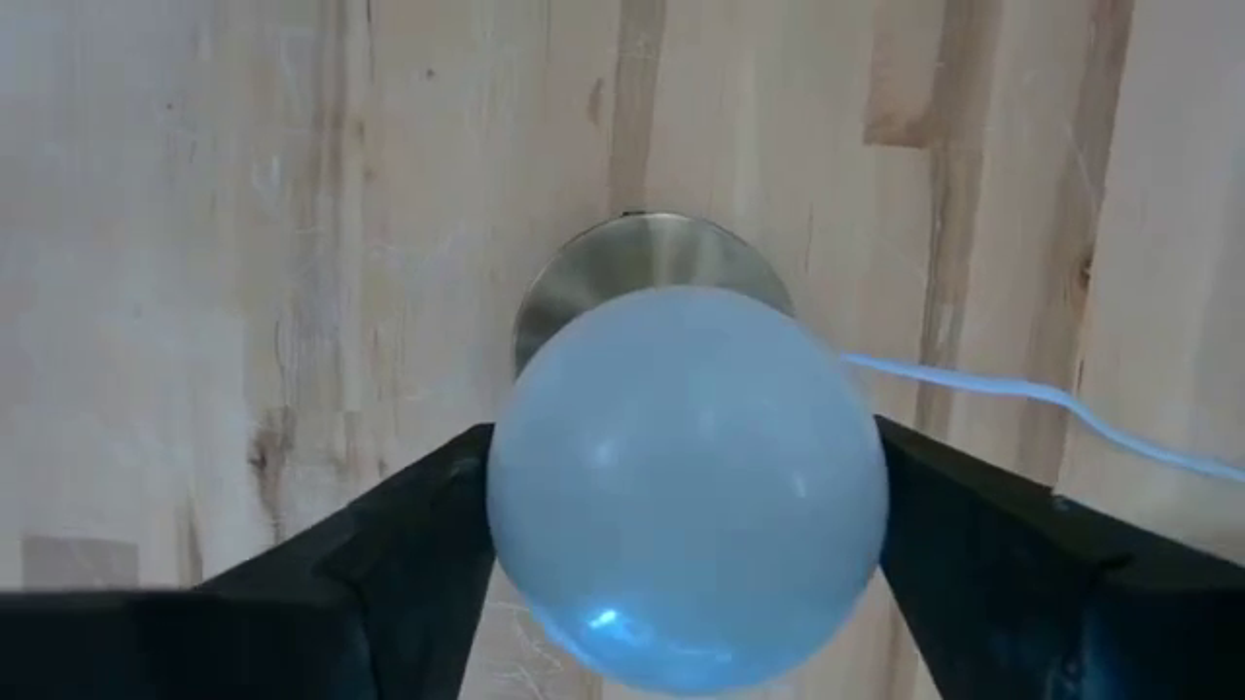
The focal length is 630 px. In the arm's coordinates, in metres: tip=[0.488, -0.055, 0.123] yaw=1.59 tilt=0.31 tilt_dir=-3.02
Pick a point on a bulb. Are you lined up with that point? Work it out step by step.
Bulb: pixel (681, 487)
Spot straight below the gripper: (677, 457)
Offset right in the picture: about -0.001 m
Offset up in the picture: about 0.002 m
Picture right, in the arm's axes = (cos(yaw), sin(yaw)) = (cos(1.59), sin(1.59)) = (-0.019, 1.000)
Picture up, in the arm's axes = (-sin(yaw), cos(yaw)) = (-1.000, -0.019)
Move = offset right * picture right + offset up * picture up = -0.001 * (-0.019, 1.000) + 0.002 * (-1.000, -0.019) = (-0.002, -0.001) m
New position = tip + move = (0.488, -0.055) + (-0.002, -0.001) = (0.486, -0.056) m
Length of the move = sqrt((-0.002)^2 + (-0.001)^2) = 0.002 m
Lined up (within 0.02 m)? 0.002 < 0.02, so yes
